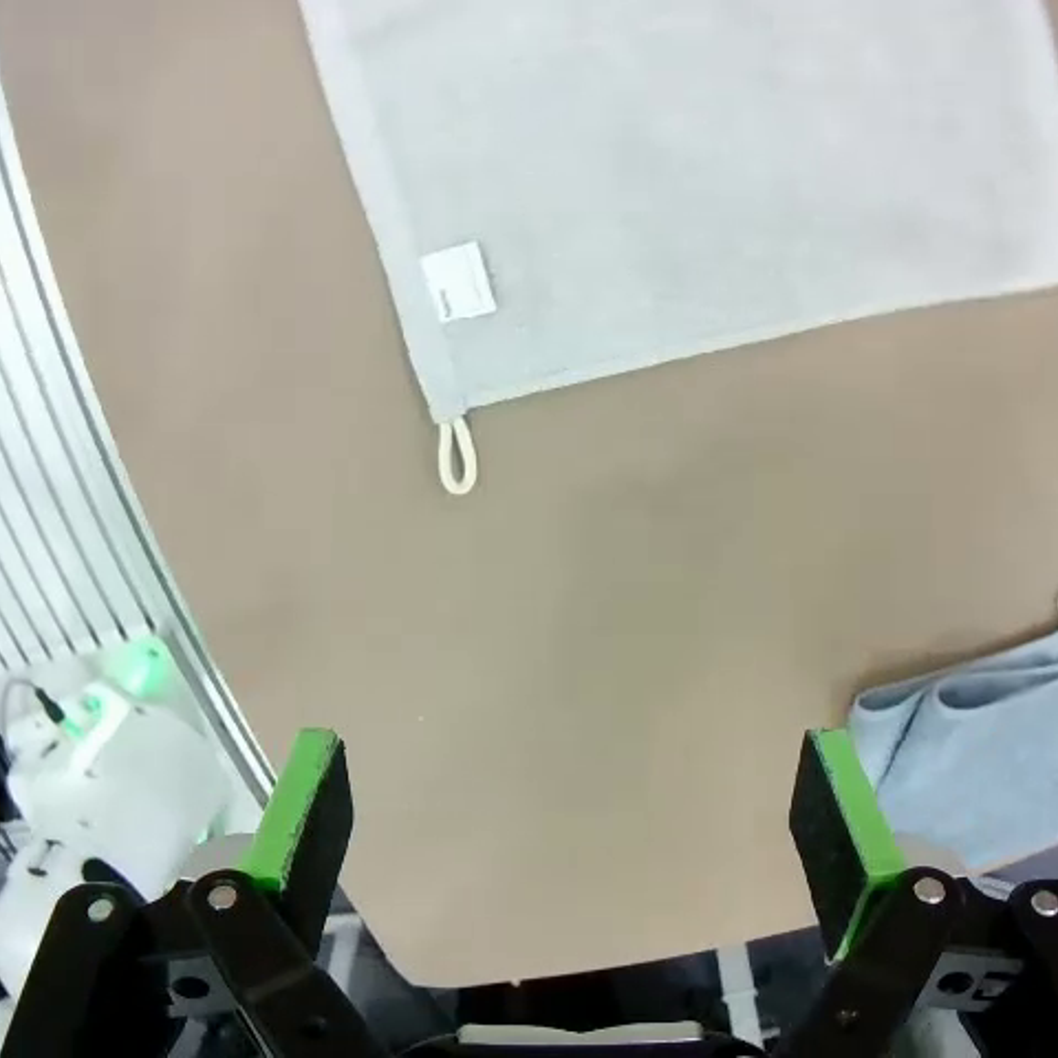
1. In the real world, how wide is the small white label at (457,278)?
2.6 cm
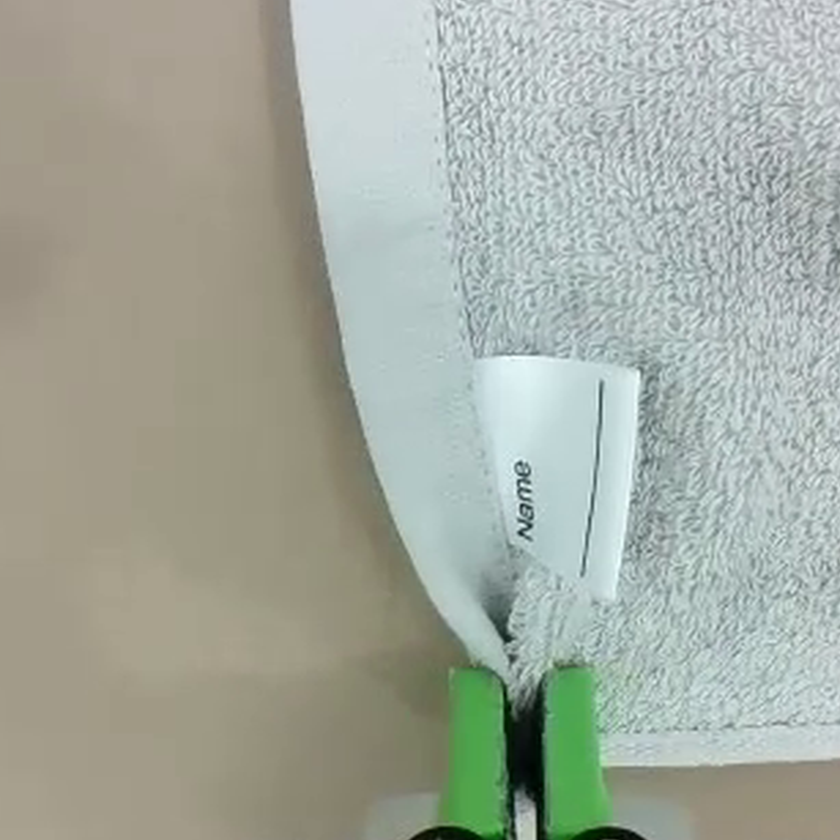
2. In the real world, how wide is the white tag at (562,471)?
2.0 cm
